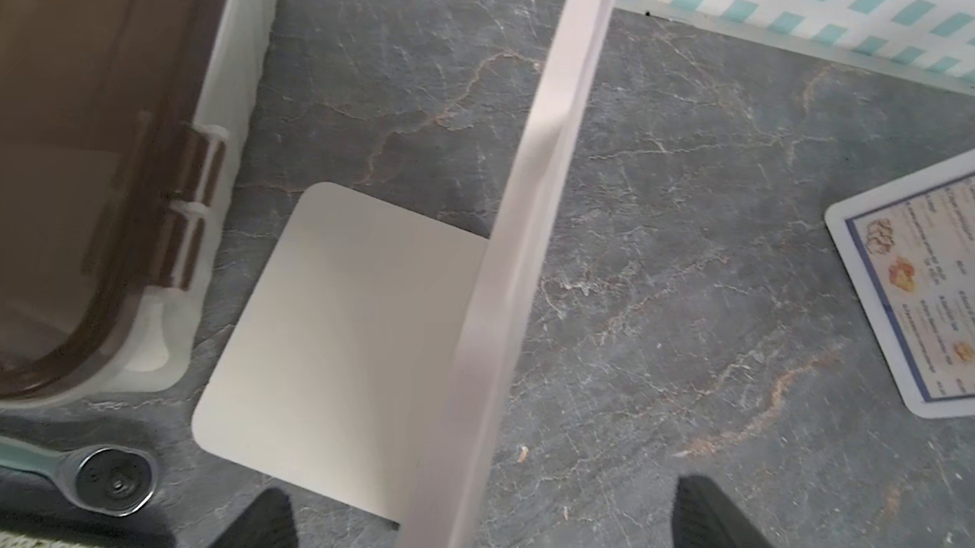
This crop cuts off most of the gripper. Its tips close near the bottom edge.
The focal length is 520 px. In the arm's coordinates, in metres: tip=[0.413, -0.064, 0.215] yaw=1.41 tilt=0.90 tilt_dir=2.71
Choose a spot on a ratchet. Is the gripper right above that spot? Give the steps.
Ratchet: at (110, 474)
Spot straight below the gripper: (480, 519)
Gap right in the image ≈ -0.111 m
Gap up in the image ≈ 0.003 m
Image right, in the arm's axes = (cos(yaw), sin(yaw)) = (cos(1.41), sin(1.41)) = (0.160, 0.987)
Image up, in the arm's axes = (-sin(yaw), cos(yaw)) = (-0.987, 0.160)
Move = gap right × image right + gap up × image up = -0.111 × (0.160, 0.987) + 0.003 × (-0.987, 0.160) = (-0.021, -0.109) m
Goal = tip + move = (0.413, -0.064) + (-0.021, -0.109) = (0.392, -0.173) m
Length of the move = √((-0.021)² + (-0.109)²) = 0.111 m
Lined up (within 0.02 m)? 0.111 ≥ 0.02, so no
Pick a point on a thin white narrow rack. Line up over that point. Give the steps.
Thin white narrow rack: at (550, 133)
Spot straight below the gripper: (480, 519)
Gap right in the image ≈ 0.014 m
Gap up in the image ≈ 0.075 m
Image right, in the arm's axes = (cos(yaw), sin(yaw)) = (cos(1.41), sin(1.41)) = (0.160, 0.987)
Image up, in the arm's axes = (-sin(yaw), cos(yaw)) = (-0.987, 0.160)
Move = gap right × image right + gap up × image up = 0.014 × (0.160, 0.987) + 0.075 × (-0.987, 0.160) = (-0.072, 0.026) m
Goal = tip + move = (0.413, -0.064) + (-0.072, 0.026) = (0.341, -0.038) m
Length of the move = √((-0.072)² + 0.026²) = 0.077 m
Lined up already (within 0.02 m)? 0.077 ≥ 0.02, so no
